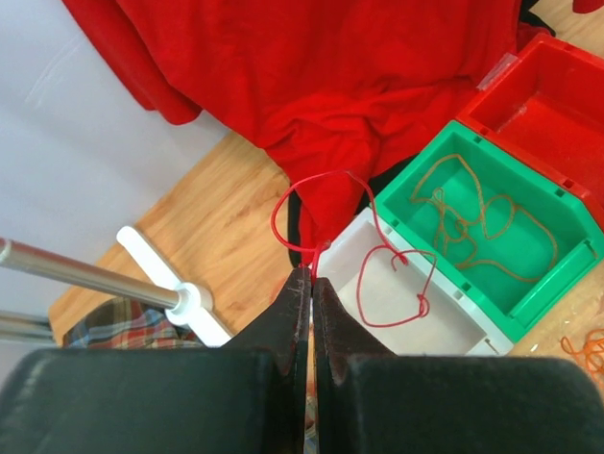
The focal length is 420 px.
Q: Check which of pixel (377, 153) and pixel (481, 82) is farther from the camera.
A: pixel (377, 153)
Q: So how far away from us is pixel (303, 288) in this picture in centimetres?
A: 12.5 cm
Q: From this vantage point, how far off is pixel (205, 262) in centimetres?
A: 58.2 cm
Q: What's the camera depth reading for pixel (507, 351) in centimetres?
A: 36.0 cm
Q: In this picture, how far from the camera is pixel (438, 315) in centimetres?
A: 42.7 cm
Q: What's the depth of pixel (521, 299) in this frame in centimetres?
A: 35.8 cm
